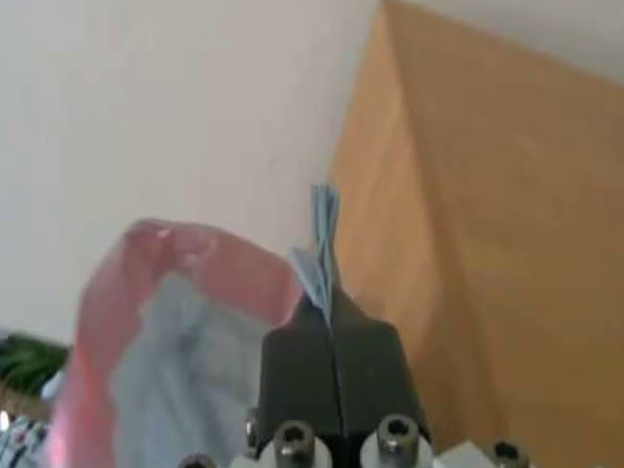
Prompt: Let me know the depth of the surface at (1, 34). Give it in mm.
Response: 444 mm

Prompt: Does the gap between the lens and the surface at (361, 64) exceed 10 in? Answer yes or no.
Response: yes

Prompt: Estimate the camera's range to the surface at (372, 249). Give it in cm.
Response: 29.1 cm

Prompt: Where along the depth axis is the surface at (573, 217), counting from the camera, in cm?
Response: 27.4 cm

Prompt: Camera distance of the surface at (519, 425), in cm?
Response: 17.0 cm

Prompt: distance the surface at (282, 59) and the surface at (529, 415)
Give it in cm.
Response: 34.3 cm

